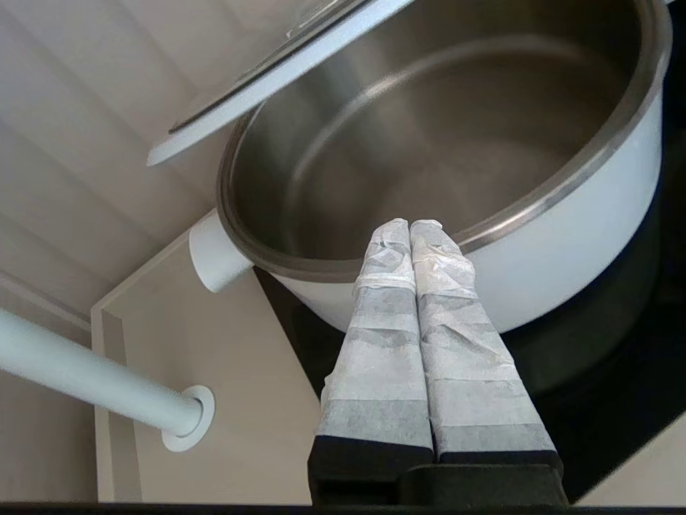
Quick one: depth of the spot at (106, 191)? Answer: About 0.511 meters from the camera.
Which of these two is further from the camera: the spot at (655, 358), the spot at (96, 468)? Answer: Farther: the spot at (96, 468)
From where this photo was taken, how far away is the spot at (67, 197)? Answer: It's roughly 0.500 meters from the lens.
